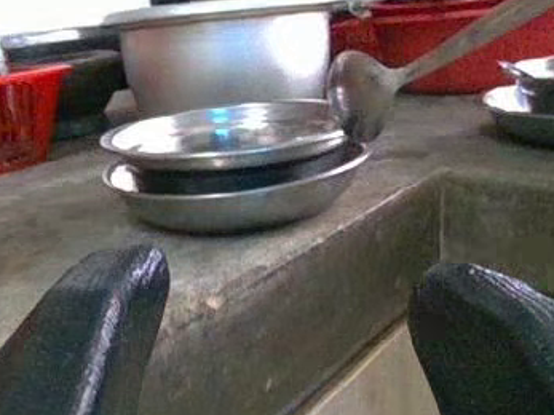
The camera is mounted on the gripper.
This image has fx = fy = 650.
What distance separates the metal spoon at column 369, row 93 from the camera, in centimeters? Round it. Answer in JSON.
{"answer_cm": 40}
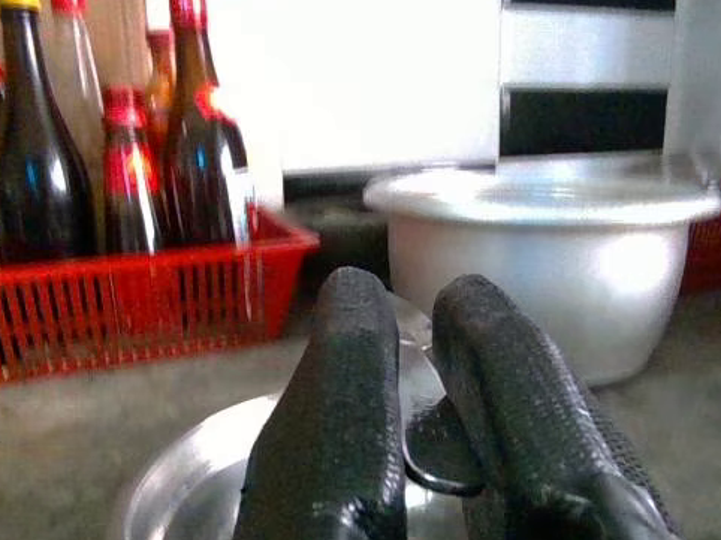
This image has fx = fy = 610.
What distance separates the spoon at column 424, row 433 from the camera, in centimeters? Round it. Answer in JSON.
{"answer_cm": 7}
